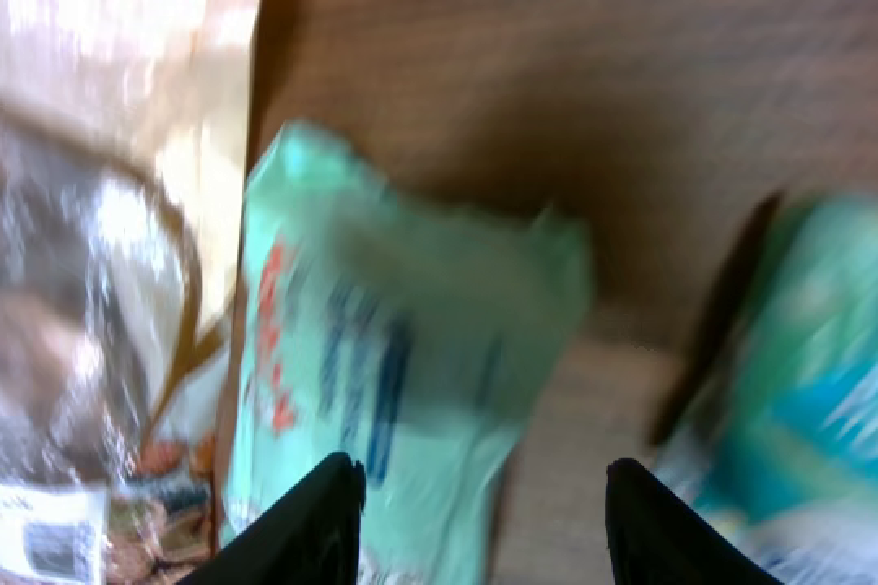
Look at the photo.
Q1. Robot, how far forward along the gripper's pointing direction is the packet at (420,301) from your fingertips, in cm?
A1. 1.7 cm

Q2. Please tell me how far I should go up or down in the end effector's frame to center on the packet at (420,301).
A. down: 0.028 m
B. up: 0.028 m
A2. B.

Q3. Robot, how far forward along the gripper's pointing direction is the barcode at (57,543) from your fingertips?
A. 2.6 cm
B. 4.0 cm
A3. A.

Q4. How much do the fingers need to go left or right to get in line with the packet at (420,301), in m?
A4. left: 0.014 m

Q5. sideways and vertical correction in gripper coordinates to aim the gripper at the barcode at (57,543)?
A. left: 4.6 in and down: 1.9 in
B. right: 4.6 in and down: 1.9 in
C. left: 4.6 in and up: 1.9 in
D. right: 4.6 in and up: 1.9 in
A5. A.

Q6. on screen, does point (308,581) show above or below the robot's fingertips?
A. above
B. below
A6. B.

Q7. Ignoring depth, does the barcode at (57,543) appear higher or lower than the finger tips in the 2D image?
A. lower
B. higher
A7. A.

